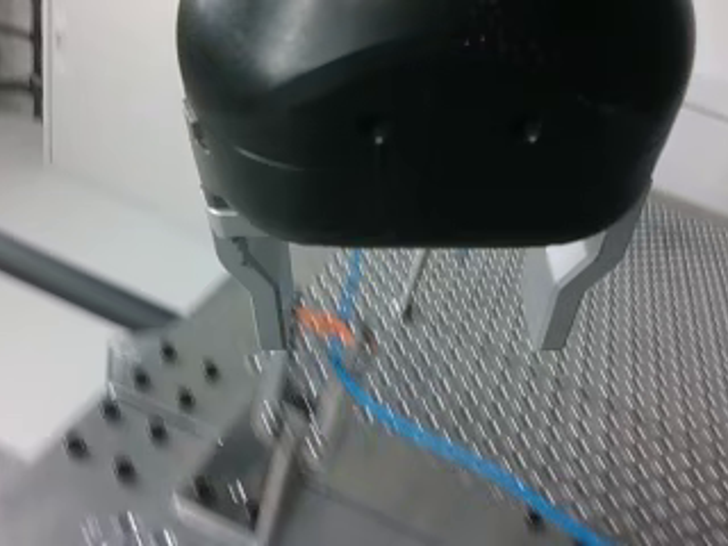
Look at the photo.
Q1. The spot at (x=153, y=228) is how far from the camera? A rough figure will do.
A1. Close to 1848 mm.

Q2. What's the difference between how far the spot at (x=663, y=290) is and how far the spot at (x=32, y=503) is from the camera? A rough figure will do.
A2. Depth difference is 377 mm.

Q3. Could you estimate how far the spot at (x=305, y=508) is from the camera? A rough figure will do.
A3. Depth: 371 mm.

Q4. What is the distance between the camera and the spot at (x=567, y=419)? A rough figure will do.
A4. 494 mm.

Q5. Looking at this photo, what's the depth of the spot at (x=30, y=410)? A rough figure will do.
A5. Looks like 1295 mm.

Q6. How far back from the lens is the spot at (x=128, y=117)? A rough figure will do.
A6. Looks like 1776 mm.

